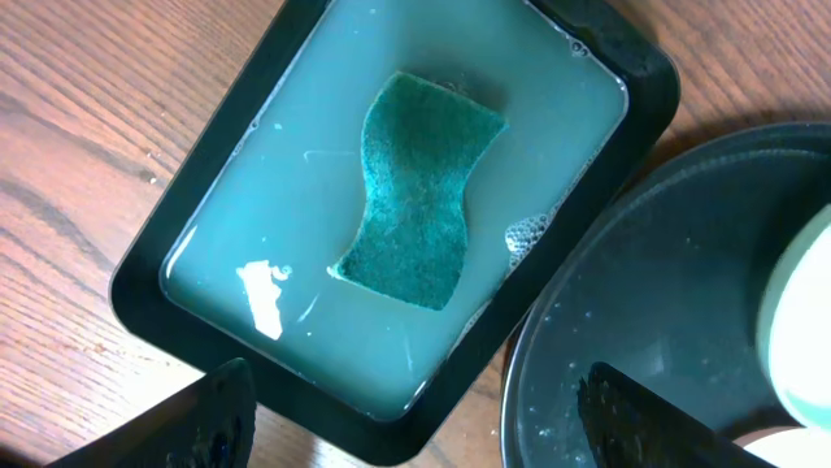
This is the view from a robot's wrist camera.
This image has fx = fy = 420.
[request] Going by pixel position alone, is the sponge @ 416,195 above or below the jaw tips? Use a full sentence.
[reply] In the 2D image, the sponge @ 416,195 is above the jaw tips.
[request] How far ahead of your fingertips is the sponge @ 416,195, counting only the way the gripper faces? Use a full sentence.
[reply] Moving straight along its axis, the tool tip reaches the level of the sponge @ 416,195 after 0.130 meters.
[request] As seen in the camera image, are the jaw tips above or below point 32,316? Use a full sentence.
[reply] The jaw tips appear below point 32,316 in the camera image.
